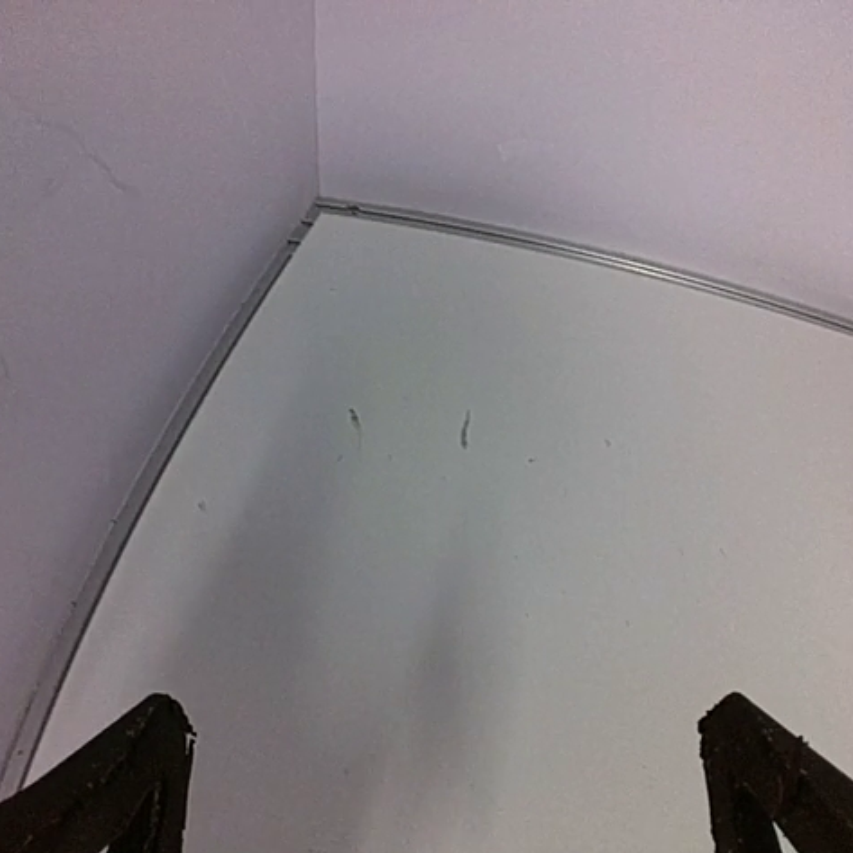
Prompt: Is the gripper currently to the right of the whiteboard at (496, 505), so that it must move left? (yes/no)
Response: no

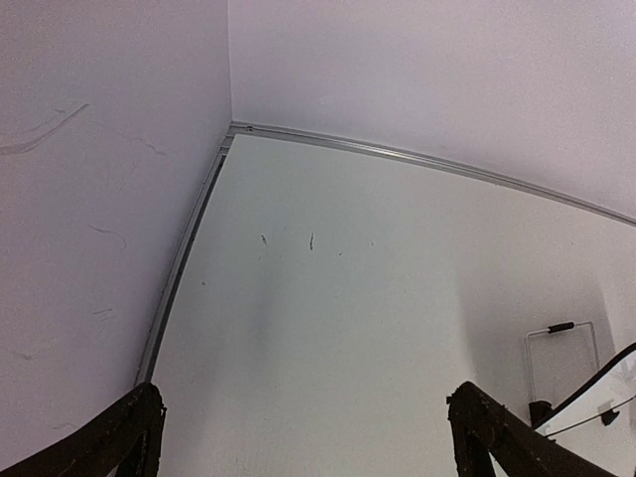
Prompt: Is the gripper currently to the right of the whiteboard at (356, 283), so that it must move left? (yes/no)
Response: no

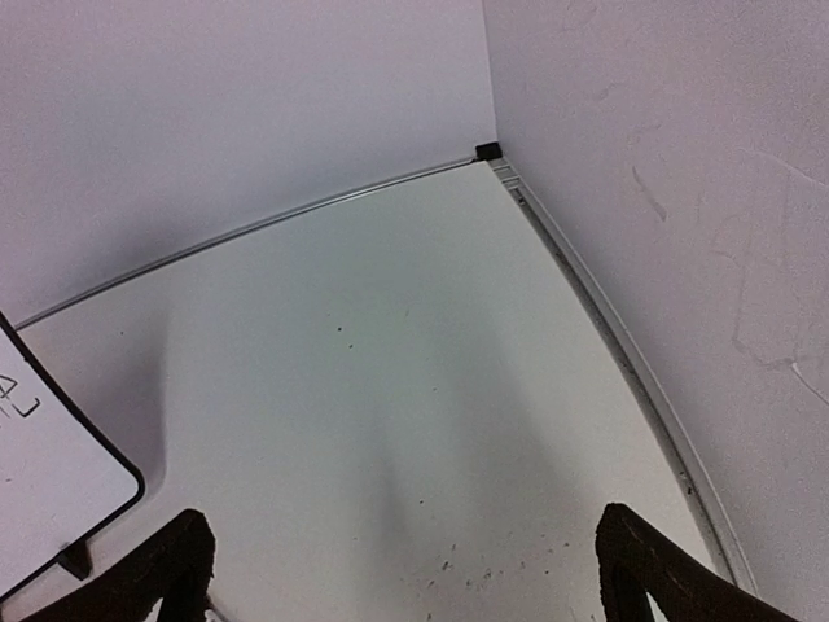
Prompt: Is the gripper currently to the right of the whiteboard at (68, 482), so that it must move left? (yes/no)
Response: yes

